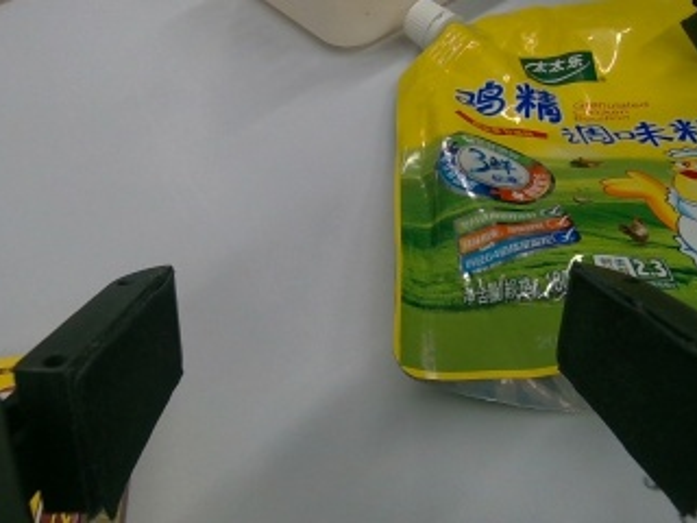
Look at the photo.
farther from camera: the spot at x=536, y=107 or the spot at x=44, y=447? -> The spot at x=536, y=107.
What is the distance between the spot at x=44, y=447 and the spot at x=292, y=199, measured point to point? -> 146 millimetres.
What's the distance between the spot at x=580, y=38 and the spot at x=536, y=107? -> 55 millimetres.
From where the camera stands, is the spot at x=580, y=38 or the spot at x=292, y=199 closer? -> The spot at x=292, y=199.
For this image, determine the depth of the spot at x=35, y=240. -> 196 millimetres.
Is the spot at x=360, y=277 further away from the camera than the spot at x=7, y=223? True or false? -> False.
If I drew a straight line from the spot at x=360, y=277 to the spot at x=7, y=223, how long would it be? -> 164 millimetres.
